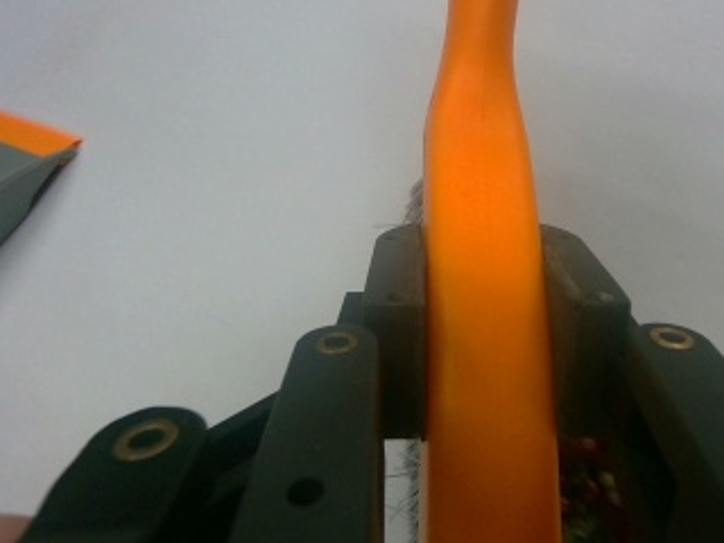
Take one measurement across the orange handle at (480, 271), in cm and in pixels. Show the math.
True span ~ 1.9 cm
Edge pixels: (429, 272), (542, 271)
Span in the image = sqrt((542 - 429)**2 + (272 - 271)**2) = 113 px
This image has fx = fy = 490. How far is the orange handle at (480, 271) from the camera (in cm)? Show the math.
Depth = focal length * true span / span in the image = 490 * 1.9 / 113 = 8.2 cm
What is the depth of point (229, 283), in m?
0.18
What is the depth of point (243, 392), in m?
0.17
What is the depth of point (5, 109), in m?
0.25
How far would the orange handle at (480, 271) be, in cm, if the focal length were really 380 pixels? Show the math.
Depth = focal length * true span / span in the image = 380 * 1.9 / 113 = 6.4 cm
